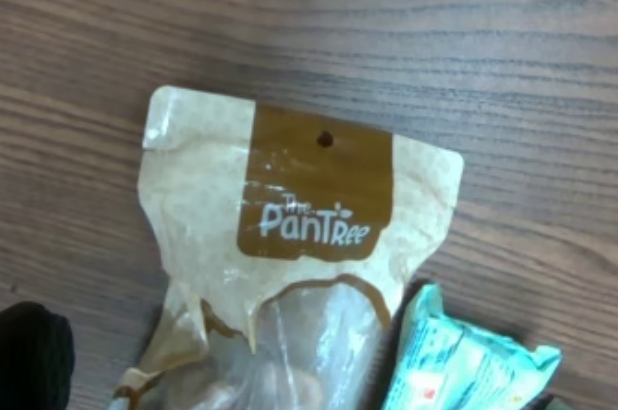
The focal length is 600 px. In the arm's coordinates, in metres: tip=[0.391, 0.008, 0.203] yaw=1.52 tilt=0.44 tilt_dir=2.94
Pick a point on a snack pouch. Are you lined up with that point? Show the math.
Snack pouch: pixel (298, 200)
Going straight down, the gripper lands at: (317, 200)
Error right in the image ~ -0.008 m
Error up in the image ~ 0.000 m
Image right, in the arm's axes = (cos(yaw), sin(yaw)) = (cos(1.52), sin(1.52)) = (0.051, 0.999)
Image up, in the arm's axes = (-sin(yaw), cos(yaw)) = (-0.999, 0.051)
Move = error right * image right + error up * image up = -0.008 * (0.051, 0.999) + 0.000 * (-0.999, 0.051) = (0.000, -0.008) m
Target = tip + move = (0.391, 0.008) + (0.000, -0.008) = (0.391, 0.000) m
Length of the move = sqrt(0.000**2 + (-0.008)**2) = 0.008 m
Lined up (within 0.02 m)? 0.008 < 0.02, so yes
